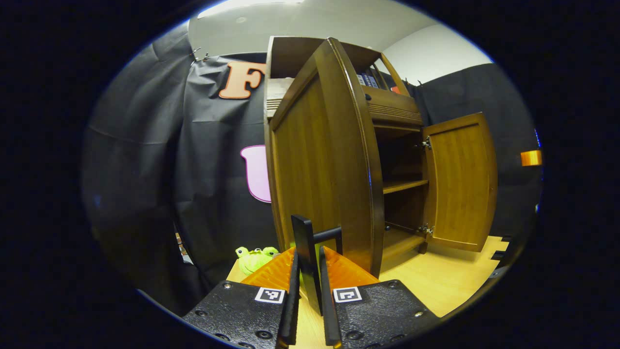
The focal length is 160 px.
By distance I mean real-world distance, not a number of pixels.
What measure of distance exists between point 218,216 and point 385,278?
0.711 m

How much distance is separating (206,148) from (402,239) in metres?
0.924

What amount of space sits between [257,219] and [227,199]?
0.169m

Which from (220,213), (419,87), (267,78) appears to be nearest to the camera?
(267,78)

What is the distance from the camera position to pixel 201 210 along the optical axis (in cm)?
48.3

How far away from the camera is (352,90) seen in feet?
0.347

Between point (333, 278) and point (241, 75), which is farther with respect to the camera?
point (241, 75)

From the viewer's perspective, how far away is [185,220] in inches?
16.37

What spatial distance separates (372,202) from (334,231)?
4.6 cm

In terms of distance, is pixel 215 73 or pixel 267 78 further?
pixel 215 73

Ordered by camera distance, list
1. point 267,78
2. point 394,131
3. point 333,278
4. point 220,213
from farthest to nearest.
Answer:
point 220,213 > point 394,131 > point 267,78 > point 333,278

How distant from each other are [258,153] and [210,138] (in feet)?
0.761

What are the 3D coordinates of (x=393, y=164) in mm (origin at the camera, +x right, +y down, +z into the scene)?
(392, -54, 654)

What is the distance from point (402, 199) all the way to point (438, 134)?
37.4cm

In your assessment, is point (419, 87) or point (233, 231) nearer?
point (233, 231)

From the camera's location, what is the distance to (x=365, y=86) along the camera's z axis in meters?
0.395

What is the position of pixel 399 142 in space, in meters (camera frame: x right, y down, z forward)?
(0.391, -0.159, 0.588)

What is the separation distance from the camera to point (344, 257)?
108mm

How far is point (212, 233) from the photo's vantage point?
51.0cm

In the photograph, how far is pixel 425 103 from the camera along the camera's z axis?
0.945 meters

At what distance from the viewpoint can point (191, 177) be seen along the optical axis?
46.3cm

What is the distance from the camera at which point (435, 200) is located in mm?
422

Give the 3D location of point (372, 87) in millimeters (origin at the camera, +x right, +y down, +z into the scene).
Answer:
(203, -318, 402)
